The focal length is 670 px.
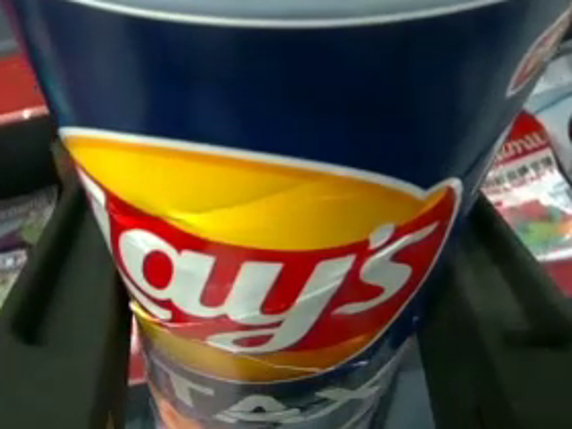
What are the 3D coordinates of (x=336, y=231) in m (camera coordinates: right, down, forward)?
(0.005, 0.002, 0.064)

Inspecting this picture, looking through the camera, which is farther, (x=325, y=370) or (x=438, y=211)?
(x=325, y=370)

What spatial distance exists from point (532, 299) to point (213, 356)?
4.0cm

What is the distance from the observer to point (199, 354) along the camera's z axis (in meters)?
0.09

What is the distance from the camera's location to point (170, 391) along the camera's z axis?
103mm

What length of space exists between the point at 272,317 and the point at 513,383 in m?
0.03

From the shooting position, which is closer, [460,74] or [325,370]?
[460,74]

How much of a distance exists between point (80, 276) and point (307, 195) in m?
0.04

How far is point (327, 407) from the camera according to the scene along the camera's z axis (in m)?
0.10

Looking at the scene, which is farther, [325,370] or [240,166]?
[325,370]

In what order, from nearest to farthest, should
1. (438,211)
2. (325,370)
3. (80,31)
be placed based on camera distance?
(80,31), (438,211), (325,370)

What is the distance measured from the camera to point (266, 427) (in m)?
0.10

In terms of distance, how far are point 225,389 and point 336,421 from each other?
0.89 inches

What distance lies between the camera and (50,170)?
86.3 centimetres

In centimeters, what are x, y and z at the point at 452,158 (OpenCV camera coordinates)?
(1.5, -0.5, 6.2)

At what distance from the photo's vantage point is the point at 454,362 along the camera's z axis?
89 mm

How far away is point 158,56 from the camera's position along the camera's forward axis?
49 mm

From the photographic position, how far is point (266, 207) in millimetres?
61

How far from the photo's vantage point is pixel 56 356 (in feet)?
0.25

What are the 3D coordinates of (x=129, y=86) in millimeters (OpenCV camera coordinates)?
(-12, -10, 51)

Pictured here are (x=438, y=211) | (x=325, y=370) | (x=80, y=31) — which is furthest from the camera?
(x=325, y=370)

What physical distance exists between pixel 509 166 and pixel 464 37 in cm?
72.9

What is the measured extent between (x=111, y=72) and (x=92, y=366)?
38mm
